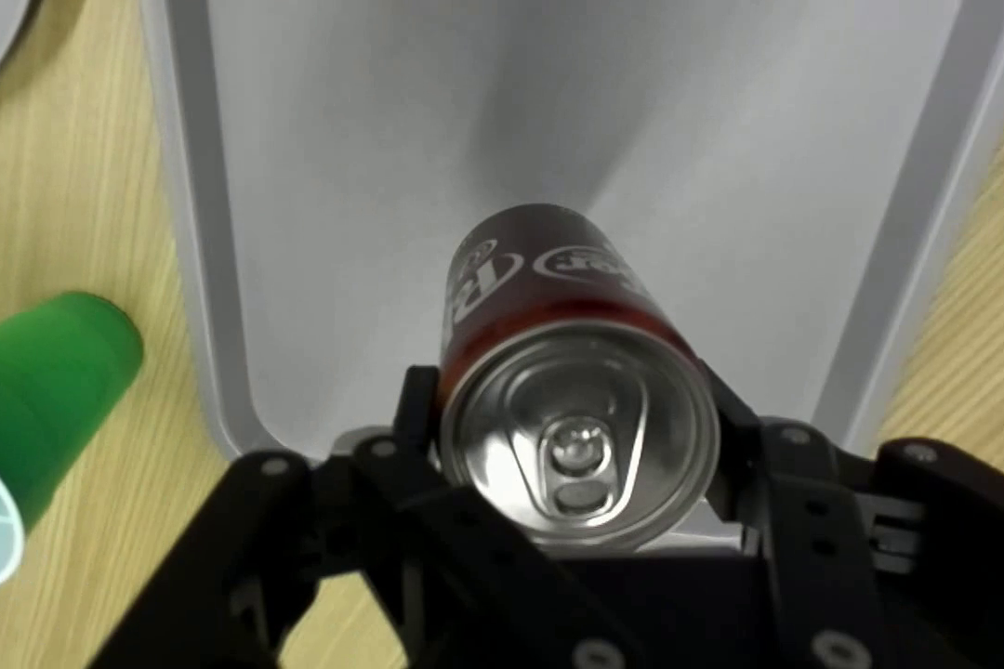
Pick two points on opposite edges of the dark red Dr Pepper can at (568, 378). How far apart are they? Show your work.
Actual span: about 5.2 cm
Edges: (440, 376), (706, 381)
Span in pixels = sqrt((706 - 440)^2 + (381 - 376)^2) = 266 px
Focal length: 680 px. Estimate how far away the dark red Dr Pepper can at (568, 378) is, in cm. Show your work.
Depth = focal length * actual span / span in pixels = 680 * 5.2 / 266 = 13.3 cm
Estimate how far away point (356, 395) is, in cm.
33.6
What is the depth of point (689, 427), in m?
0.13
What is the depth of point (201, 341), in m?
0.31
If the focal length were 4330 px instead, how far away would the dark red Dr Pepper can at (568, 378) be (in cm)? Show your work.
Depth = focal length * actual span / span in pixels = 4330 * 5.2 / 266 = 84.6 cm
